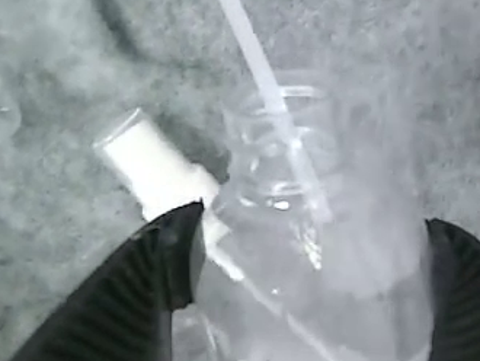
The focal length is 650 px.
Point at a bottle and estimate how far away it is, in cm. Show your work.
Position in the image: (314, 307)
Edges: (195, 274), (426, 274)
Size in the image = 426 − 195 = 231 px
Actual size ≈ 4.3 cm
Distance from the camera = focal length × actual size ÷ size in the image = 650 × 4.3 ÷ 231 = 12.1 cm
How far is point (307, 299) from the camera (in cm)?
12.4
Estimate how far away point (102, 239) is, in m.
0.215
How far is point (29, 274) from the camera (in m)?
0.220
